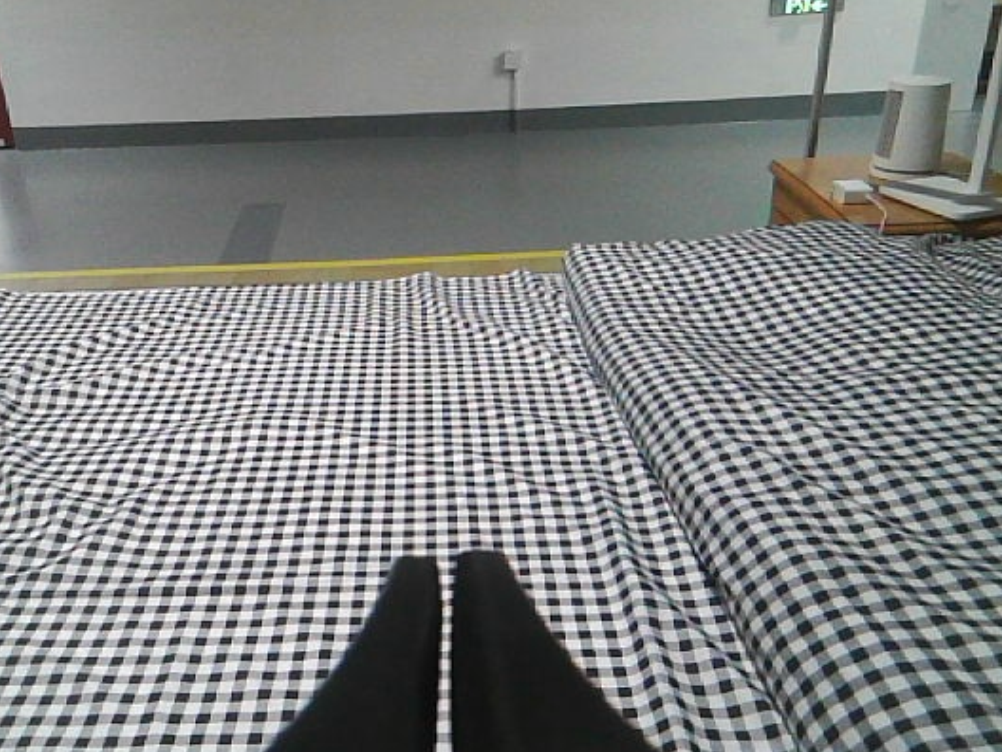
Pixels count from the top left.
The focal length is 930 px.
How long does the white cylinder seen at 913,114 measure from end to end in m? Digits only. 0.18
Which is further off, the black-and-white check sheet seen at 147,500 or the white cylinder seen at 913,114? white cylinder
